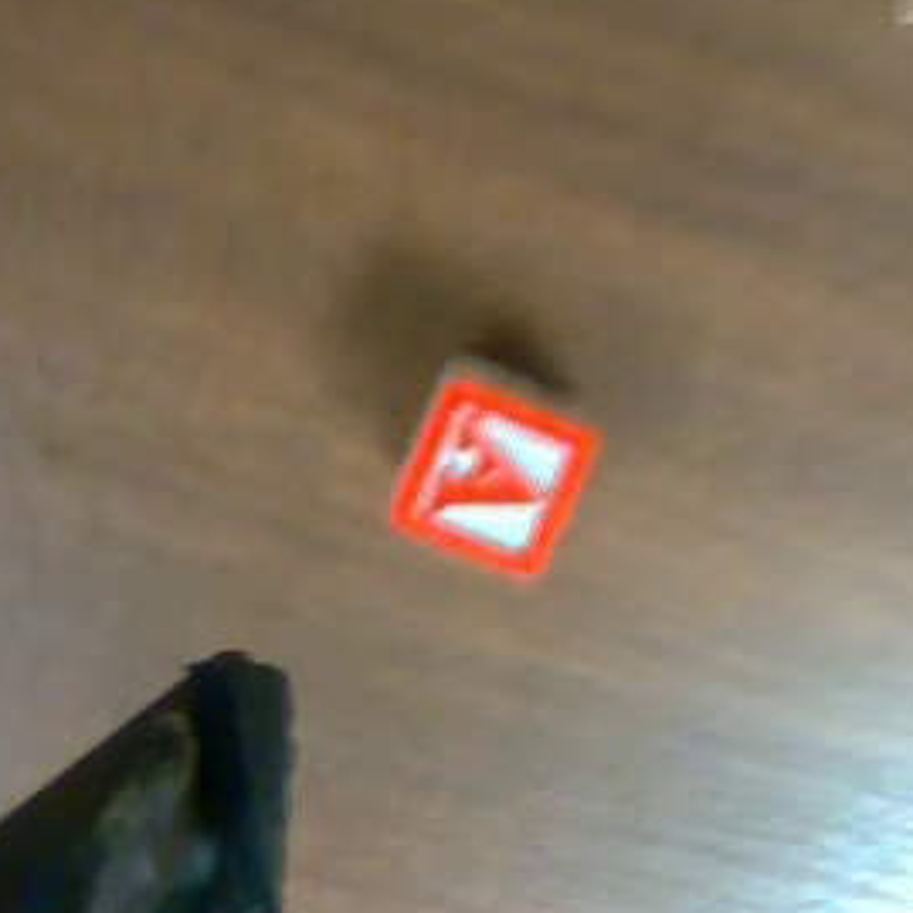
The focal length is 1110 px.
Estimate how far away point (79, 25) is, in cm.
21.4
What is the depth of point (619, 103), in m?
0.227
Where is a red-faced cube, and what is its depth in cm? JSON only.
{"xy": [497, 466], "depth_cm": 20.1}
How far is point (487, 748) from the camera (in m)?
0.239
